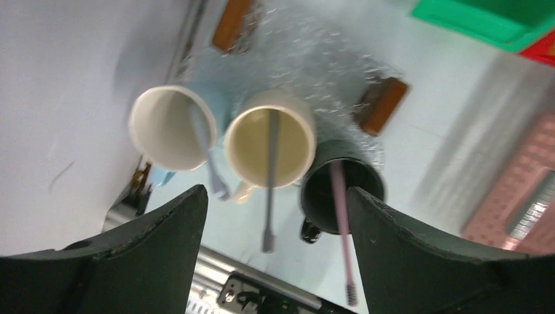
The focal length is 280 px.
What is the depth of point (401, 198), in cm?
38.8
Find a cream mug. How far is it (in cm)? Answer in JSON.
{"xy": [245, 142], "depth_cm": 31.7}
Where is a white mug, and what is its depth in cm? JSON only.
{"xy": [160, 127], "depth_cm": 29.7}
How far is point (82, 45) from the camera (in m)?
0.23
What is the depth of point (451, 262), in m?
0.06
